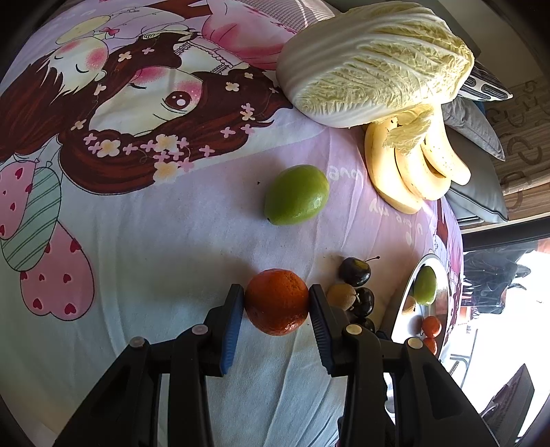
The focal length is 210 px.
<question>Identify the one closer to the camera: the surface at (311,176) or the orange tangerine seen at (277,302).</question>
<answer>the orange tangerine seen at (277,302)</answer>
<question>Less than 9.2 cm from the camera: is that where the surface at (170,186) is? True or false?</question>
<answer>false</answer>
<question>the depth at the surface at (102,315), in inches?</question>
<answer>approximately 3.4 in</answer>
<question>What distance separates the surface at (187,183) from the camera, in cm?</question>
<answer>approximately 12.5 cm</answer>
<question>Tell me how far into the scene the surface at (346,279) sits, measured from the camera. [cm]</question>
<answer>approximately 16.9 cm</answer>
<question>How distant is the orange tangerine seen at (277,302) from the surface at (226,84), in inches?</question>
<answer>approximately 6.9 in</answer>
